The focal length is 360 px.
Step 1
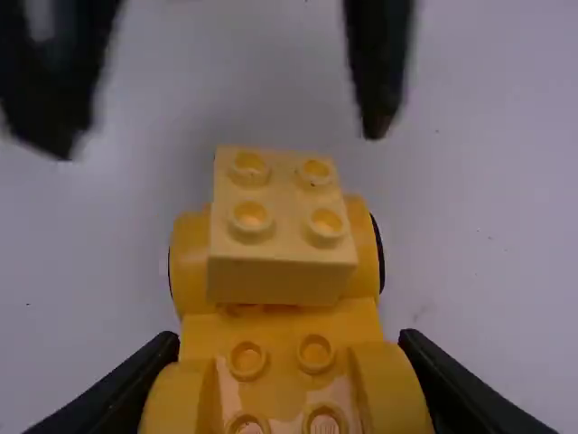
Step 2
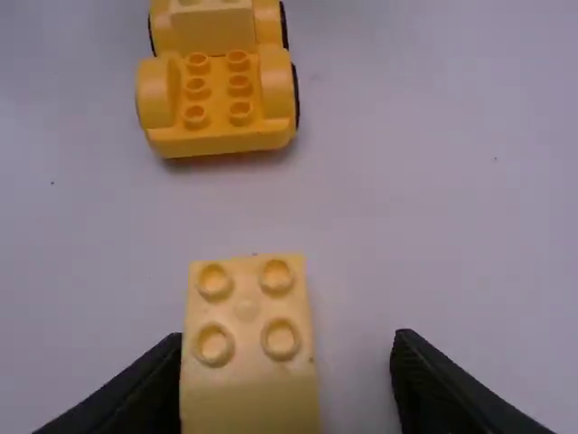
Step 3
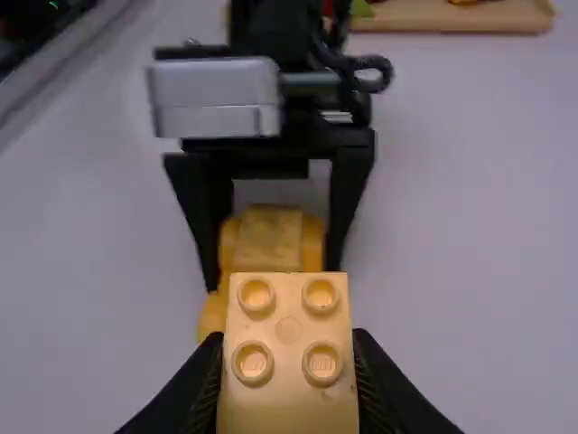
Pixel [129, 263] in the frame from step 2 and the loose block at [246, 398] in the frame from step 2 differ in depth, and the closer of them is the loose block at [246, 398] in the frame from step 2.
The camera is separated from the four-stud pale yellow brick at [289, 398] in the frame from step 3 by 78 millimeters.
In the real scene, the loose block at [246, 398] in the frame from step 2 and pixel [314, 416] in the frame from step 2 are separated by 16 millimeters, point to point.
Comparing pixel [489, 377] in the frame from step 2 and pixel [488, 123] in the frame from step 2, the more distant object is pixel [488, 123] in the frame from step 2.
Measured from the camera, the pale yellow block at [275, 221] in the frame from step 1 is 78 millimeters away.
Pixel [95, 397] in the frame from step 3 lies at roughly 172 millimeters from the camera.
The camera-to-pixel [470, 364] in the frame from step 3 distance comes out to 173 millimeters.
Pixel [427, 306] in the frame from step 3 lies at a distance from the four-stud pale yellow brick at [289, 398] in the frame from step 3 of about 137 millimeters.
